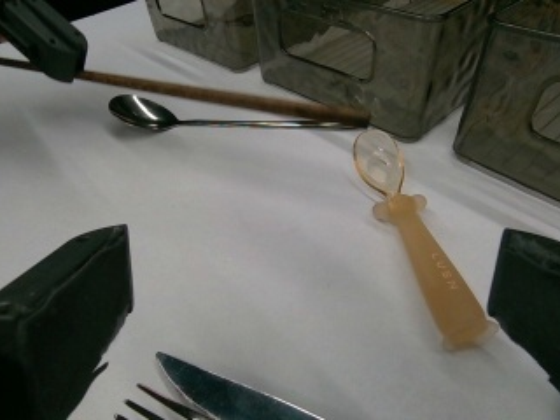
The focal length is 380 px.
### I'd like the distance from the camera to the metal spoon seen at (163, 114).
28.4 centimeters

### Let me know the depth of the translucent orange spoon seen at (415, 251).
17.1 centimeters

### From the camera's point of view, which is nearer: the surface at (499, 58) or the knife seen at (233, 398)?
the knife seen at (233, 398)

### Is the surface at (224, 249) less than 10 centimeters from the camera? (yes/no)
no

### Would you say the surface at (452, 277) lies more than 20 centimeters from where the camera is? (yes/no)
no

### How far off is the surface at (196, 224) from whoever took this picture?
21.0 centimeters

